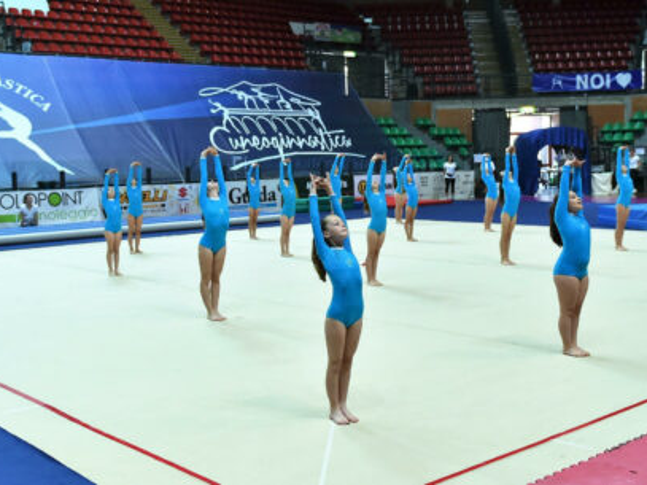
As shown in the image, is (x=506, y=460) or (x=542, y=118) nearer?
(x=506, y=460)

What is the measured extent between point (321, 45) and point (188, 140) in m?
12.2

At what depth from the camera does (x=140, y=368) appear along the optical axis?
784 cm

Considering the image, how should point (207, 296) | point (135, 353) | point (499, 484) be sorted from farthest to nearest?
1. point (207, 296)
2. point (135, 353)
3. point (499, 484)

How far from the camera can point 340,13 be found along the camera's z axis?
40.1 m

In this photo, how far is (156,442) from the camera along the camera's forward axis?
5.70 metres

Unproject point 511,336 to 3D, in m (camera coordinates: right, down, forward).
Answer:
(1.99, 0.99, 8.62)

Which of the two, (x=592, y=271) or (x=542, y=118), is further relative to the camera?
(x=542, y=118)

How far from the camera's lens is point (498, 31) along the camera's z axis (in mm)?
40072

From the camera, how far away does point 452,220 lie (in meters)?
23.9

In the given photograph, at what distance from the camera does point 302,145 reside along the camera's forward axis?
96.1 feet

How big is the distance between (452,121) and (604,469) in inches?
1307

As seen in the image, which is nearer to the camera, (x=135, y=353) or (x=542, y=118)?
(x=135, y=353)

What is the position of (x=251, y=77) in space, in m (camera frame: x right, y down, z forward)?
(-2.58, -5.99, 29.91)

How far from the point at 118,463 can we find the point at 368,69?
34.0m

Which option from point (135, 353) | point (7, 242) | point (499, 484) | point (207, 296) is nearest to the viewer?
point (499, 484)

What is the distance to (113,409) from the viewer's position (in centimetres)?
652

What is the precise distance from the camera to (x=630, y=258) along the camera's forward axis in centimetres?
1450

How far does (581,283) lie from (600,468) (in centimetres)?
300

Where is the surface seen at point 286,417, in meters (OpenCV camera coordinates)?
(-0.27, 1.31, 6.17)

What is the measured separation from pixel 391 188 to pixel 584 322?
2119 cm

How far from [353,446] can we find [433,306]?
5213mm

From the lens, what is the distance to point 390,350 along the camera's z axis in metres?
8.18
